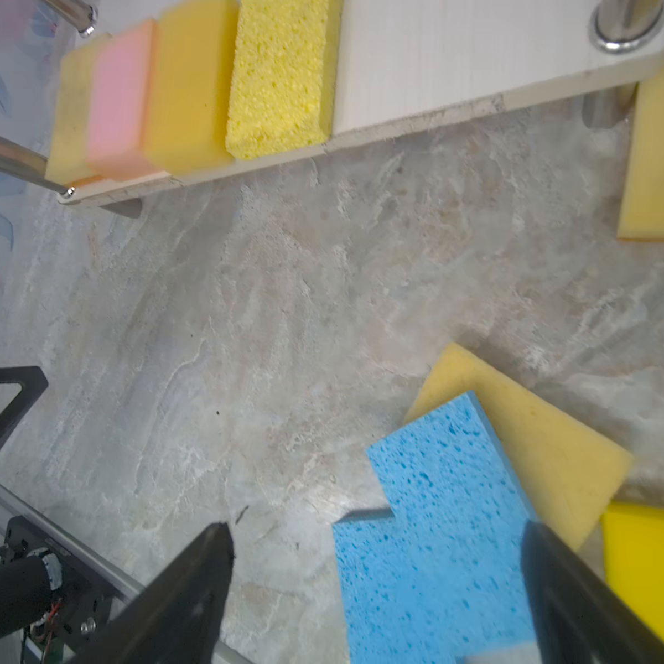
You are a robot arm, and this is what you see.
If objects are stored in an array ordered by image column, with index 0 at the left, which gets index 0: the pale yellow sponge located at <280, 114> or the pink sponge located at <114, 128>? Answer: the pink sponge
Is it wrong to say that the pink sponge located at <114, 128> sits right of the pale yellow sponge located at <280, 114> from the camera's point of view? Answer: yes
